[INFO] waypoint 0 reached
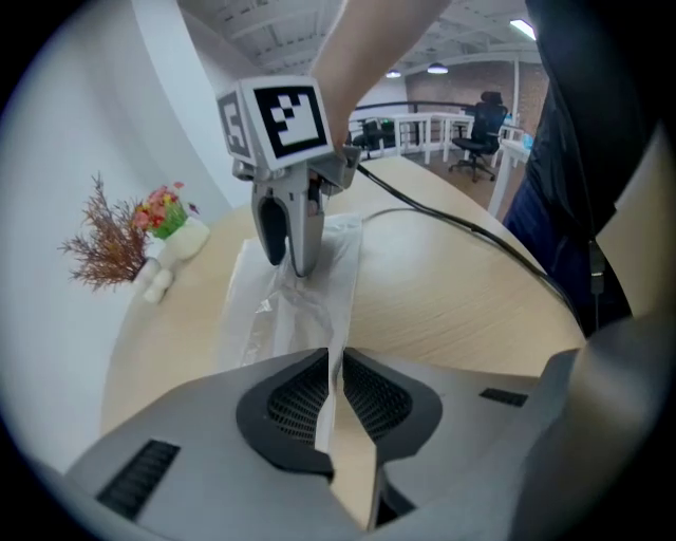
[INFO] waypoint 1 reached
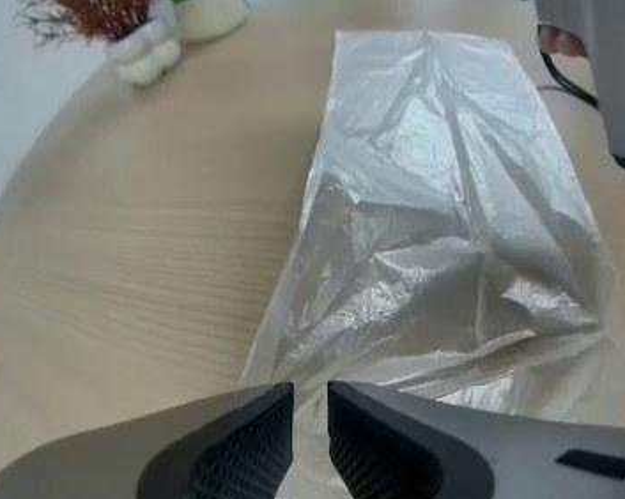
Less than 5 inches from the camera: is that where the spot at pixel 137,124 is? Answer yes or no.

no

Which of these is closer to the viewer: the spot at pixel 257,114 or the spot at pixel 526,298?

spot at pixel 526,298

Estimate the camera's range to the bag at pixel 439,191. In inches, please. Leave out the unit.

6.0

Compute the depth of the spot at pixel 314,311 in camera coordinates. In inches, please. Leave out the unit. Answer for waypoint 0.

6.4

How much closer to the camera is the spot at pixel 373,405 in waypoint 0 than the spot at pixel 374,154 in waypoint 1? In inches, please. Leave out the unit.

3.7

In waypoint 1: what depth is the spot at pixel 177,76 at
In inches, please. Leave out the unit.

13.3

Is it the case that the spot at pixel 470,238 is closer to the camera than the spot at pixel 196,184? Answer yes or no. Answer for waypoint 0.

yes

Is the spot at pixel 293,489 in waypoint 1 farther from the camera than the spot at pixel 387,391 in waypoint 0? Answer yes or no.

yes

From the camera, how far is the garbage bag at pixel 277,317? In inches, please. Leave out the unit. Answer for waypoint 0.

6.6

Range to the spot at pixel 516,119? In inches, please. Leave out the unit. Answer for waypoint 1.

6.7

